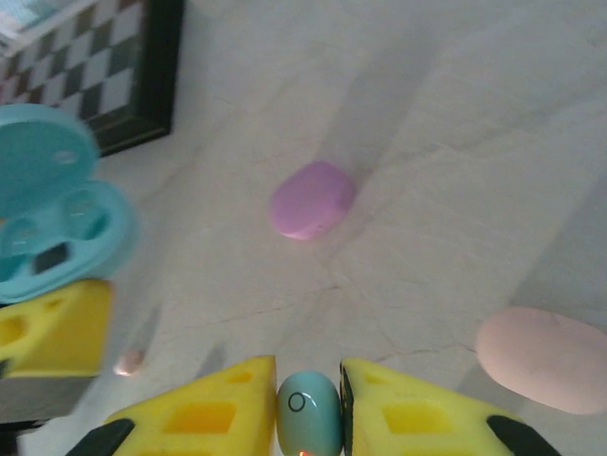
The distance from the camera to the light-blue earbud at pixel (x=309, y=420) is 8.2 cm.
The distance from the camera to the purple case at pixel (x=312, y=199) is 26.0 cm.
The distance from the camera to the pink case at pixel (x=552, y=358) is 17.6 cm.
